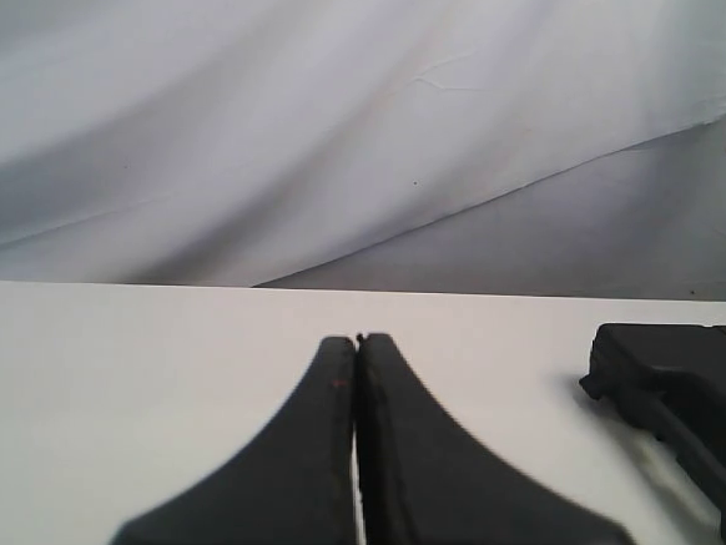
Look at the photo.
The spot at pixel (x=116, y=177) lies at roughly 85 centimetres from the camera.
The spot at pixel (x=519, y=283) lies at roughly 104 centimetres from the camera.
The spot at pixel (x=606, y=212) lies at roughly 99 centimetres from the camera.
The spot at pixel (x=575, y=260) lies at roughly 103 centimetres from the camera.
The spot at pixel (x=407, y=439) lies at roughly 8 centimetres from the camera.
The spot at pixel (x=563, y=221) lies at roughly 99 centimetres from the camera.
